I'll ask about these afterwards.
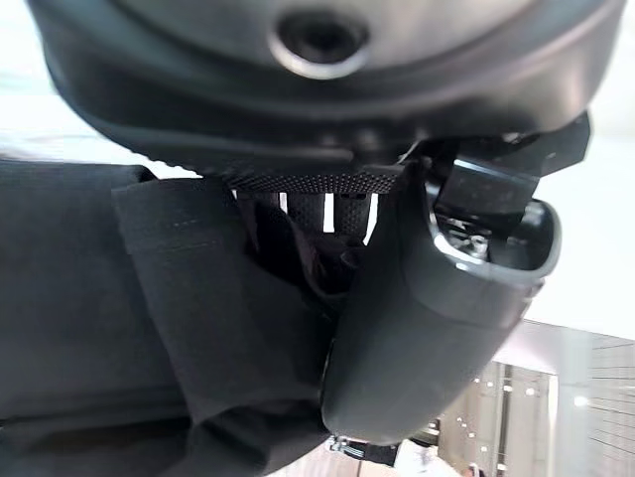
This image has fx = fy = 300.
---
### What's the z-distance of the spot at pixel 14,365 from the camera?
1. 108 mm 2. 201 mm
1

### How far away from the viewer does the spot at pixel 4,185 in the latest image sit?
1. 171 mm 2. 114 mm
2

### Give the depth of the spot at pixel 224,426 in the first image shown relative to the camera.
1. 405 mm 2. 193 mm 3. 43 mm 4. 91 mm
4

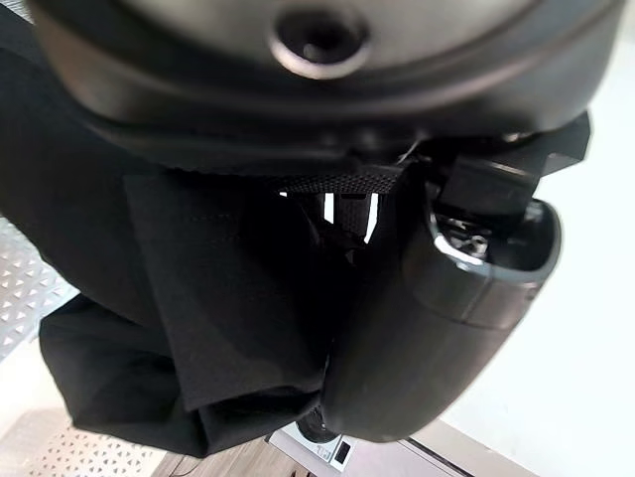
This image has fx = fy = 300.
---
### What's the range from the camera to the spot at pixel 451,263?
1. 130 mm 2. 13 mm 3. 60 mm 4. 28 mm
3

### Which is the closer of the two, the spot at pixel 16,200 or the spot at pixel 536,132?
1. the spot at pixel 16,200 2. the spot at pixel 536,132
2

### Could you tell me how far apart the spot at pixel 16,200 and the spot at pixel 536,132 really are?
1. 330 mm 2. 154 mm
2

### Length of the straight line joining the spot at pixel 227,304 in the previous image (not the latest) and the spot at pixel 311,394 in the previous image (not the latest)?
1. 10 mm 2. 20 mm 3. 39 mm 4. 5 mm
3

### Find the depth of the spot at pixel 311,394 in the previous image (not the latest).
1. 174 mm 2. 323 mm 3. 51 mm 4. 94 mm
4

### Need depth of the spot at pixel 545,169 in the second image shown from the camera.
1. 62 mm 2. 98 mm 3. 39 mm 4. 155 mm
1

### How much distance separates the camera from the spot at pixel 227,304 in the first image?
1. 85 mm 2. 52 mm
1

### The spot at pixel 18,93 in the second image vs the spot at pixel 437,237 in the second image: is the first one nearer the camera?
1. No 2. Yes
1

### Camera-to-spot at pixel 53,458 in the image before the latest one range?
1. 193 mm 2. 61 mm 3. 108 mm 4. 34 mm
3

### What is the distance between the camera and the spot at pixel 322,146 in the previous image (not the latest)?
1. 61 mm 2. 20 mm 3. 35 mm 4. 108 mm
1

